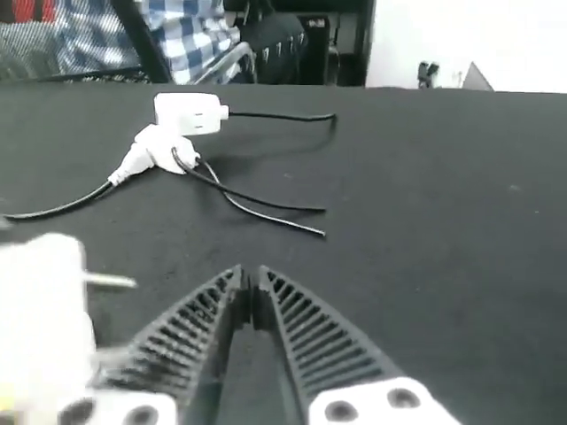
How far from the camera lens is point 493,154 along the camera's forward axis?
313 mm

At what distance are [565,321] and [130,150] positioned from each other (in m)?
0.317

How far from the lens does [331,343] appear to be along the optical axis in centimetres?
9.4

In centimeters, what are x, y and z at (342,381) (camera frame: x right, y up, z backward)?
(1.3, -3.6, -8.4)

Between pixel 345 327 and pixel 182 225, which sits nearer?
pixel 345 327

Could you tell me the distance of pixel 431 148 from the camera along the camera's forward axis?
1.057 ft

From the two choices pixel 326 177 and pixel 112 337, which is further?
pixel 326 177

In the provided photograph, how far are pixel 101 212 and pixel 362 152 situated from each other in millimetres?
207

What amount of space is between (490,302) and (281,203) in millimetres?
146

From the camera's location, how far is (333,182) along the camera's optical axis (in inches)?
11.97

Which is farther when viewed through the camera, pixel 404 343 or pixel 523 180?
pixel 523 180

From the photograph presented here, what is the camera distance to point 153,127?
330 mm

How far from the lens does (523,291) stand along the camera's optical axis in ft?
0.764

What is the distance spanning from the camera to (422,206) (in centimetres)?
28.2

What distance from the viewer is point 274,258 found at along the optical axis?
0.855 feet

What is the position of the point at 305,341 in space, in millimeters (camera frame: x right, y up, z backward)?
(6, -31, -96)

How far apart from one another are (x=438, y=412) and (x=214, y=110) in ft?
0.952

